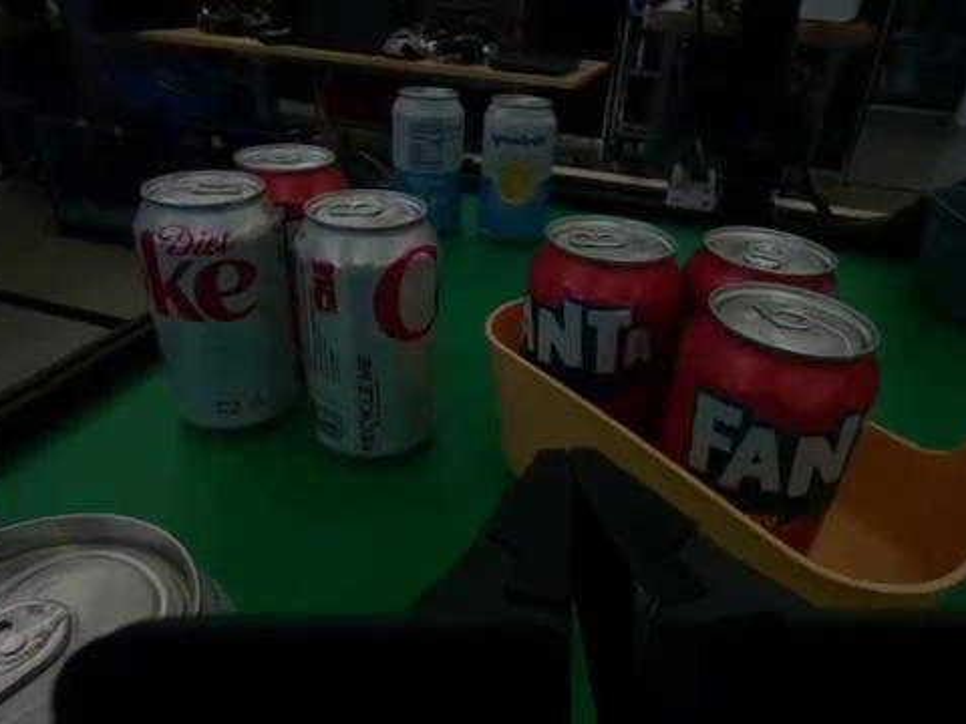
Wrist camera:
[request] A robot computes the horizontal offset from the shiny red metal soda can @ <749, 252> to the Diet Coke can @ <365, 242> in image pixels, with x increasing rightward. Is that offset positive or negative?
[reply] Negative
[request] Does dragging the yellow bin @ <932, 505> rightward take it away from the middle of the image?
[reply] Yes
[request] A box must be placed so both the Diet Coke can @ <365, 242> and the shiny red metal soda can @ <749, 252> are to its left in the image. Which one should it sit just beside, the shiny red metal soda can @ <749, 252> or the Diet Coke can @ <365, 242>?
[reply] The shiny red metal soda can
